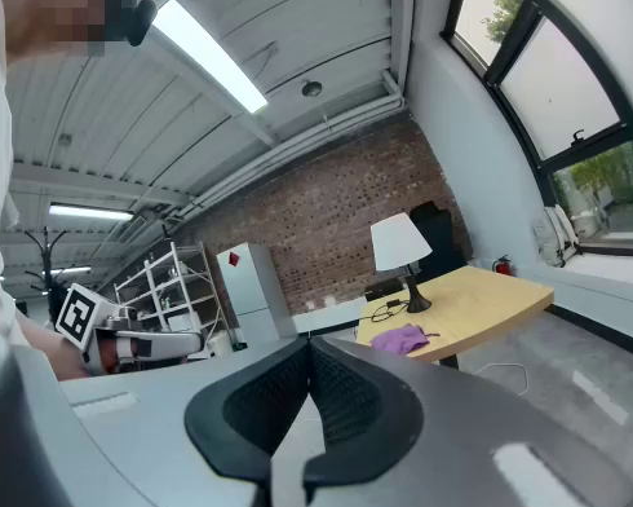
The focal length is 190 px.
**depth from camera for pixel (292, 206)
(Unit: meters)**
roughly 2.711 meters

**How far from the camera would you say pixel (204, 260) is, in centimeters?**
roughly 309.7 centimeters

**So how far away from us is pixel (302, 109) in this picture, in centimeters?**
roughly 214.7 centimeters

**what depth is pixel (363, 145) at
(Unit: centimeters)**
roughly 239.0 centimeters

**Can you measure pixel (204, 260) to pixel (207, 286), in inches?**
roughly 17.9 inches

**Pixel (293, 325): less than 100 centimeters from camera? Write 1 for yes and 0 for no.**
0

